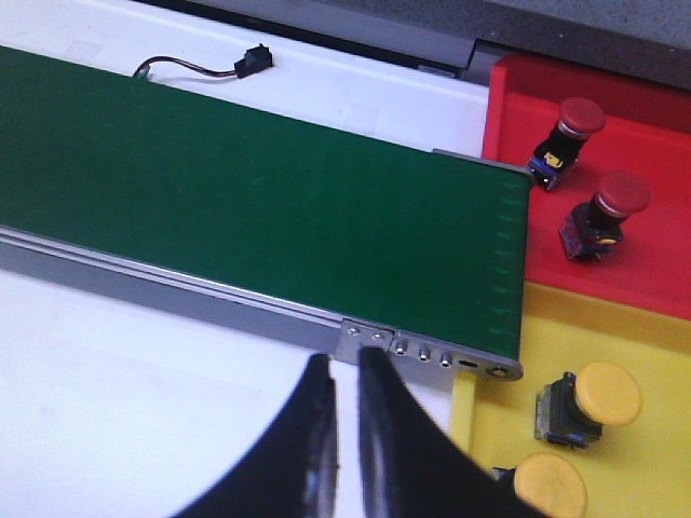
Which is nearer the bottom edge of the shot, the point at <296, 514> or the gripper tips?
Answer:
The point at <296, 514> is nearer the bottom of the shot than the gripper tips.
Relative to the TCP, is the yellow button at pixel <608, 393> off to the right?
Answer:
Yes.
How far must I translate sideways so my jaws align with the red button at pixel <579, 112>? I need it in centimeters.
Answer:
For the red button at pixel <579, 112>: 18.5 centimeters to the right.
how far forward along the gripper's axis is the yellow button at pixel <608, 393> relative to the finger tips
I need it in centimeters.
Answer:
16.4 centimeters or so.
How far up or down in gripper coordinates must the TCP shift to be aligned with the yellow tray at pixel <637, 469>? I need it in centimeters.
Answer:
The up/down offset of the yellow tray at pixel <637, 469> from the tool axis, in the gripper's own frame, is 19.8 centimeters down.
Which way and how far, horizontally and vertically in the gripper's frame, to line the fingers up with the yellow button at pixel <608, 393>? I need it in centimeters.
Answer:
The sideways and vertical offset from the gripper's axis to the yellow button at pixel <608, 393> is 15.0 centimeters to the right and 11.8 centimeters down.
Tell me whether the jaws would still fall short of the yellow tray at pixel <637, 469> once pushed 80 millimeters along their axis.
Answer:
Yes.
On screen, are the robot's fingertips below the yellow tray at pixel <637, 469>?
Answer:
No.
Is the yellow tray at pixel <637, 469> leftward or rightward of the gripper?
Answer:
Right, as far as I can tell.
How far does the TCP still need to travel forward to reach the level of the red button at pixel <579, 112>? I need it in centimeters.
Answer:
Approx. 34.3 centimeters.
